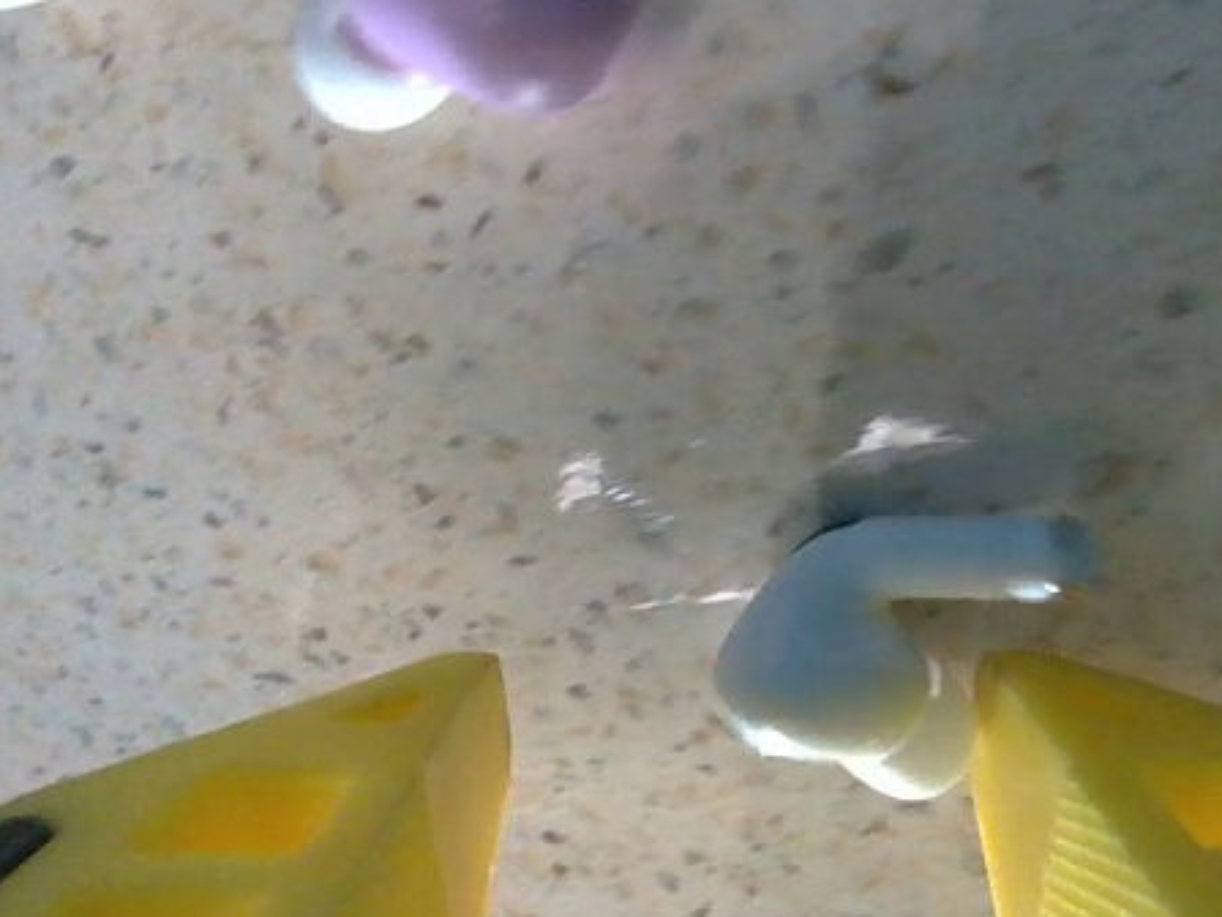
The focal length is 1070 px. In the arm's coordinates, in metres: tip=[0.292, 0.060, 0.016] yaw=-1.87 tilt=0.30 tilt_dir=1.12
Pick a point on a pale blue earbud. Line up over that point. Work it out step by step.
Pale blue earbud: at (833, 675)
Spot straight below the gripper: (737, 705)
Offset right in the picture: about 0.009 m
Offset up in the picture: about 0.008 m
Picture right, in the arm's axes = (cos(yaw), sin(yaw)) = (cos(-1.87), sin(-1.87)) = (-0.295, -0.956)
Picture up, in the arm's axes = (-sin(yaw), cos(yaw)) = (0.956, -0.295)
Move = offset right * picture right + offset up * picture up = 0.009 * (-0.295, -0.956) + 0.008 * (0.956, -0.295) = (0.005, -0.011) m
New position = tip + move = (0.292, 0.060) + (0.005, -0.011) = (0.297, 0.049) m
Length of the move = sqrt(0.005^2 + (-0.011)^2) = 0.012 m
Lined up before the move (within 0.02 m)? 0.012 < 0.02, so yes
